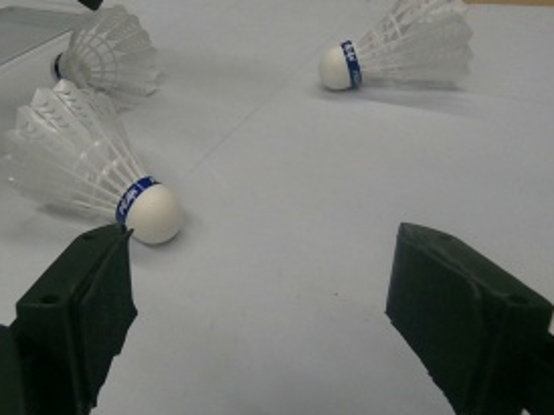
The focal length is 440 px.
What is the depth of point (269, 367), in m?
0.15
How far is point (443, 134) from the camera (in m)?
0.23
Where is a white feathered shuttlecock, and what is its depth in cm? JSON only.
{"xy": [75, 169], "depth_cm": 18.7}
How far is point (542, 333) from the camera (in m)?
0.07
